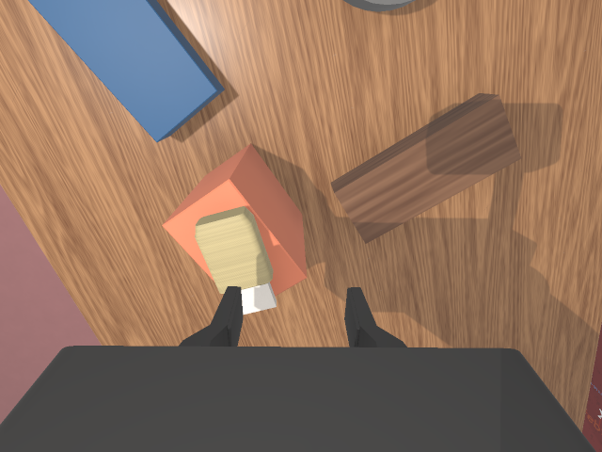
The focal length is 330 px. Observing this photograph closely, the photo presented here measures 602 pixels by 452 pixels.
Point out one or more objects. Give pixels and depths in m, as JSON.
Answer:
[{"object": "plug", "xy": [237, 256], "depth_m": 0.169}, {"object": "block", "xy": [428, 167], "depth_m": 0.243}, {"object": "box", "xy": [260, 201], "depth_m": 0.195}]

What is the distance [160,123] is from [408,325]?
28.7 centimetres

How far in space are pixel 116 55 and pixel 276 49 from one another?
10.2 cm

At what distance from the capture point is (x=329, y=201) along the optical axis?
0.280m

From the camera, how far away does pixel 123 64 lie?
20.9 cm

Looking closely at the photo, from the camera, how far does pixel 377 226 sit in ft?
0.858

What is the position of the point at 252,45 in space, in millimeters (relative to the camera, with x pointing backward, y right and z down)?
(-232, -34, -125)

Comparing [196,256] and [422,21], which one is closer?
[196,256]

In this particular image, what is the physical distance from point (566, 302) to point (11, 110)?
20.06 inches

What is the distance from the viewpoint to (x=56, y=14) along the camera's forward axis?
0.649 feet

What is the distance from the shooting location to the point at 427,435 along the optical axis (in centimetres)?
6.2

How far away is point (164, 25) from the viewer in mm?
202

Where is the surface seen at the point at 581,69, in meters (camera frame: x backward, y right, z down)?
(-0.243, 0.205, -0.114)

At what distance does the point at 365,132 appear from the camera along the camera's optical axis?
0.846ft

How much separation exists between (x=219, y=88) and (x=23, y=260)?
4.432ft

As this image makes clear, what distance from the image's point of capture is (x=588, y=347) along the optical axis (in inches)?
14.01

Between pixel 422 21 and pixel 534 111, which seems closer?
pixel 422 21

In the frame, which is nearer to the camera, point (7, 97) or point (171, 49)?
point (171, 49)
